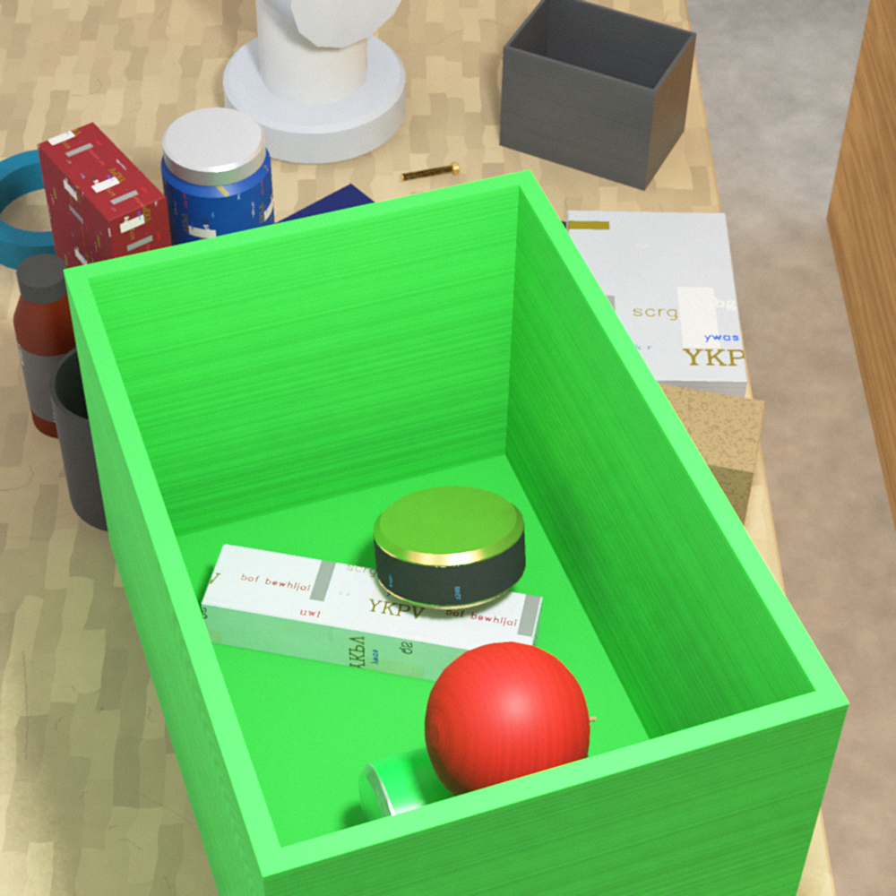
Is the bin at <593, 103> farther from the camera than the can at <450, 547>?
yes
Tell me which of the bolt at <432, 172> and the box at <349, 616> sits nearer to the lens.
box
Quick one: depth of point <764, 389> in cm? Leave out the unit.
245.2
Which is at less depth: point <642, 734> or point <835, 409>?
point <642, 734>
